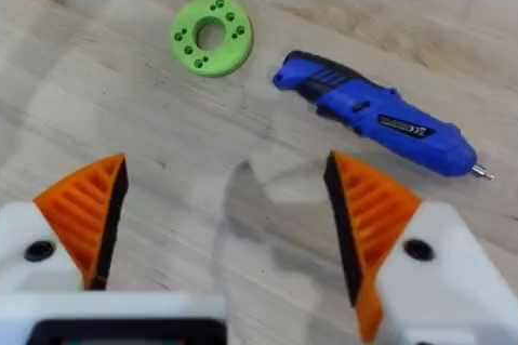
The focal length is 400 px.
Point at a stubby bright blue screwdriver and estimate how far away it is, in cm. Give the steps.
Position in the image: (359, 103)
Endpoints: (283, 66), (476, 161)
Apparent size = √((476 - 283)² + (161 - 66)²) = 215 px
Actual size ≈ 19.7 cm
Depth = focal length · actual size / apparent size = 400 · 19.7 / 215 = 36.7 cm
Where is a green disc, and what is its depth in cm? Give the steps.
Position in the image: (210, 9)
Endpoints: (183, 7), (240, 64)
Apparent size = √((240 - 183)² + (64 - 7)²) = 81 px
Actual size ≈ 9.1 cm
Depth = focal length · actual size / apparent size = 400 · 9.1 / 81 = 44.9 cm
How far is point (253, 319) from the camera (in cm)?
43.0
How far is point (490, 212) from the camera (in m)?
0.39
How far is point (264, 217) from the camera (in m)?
0.43
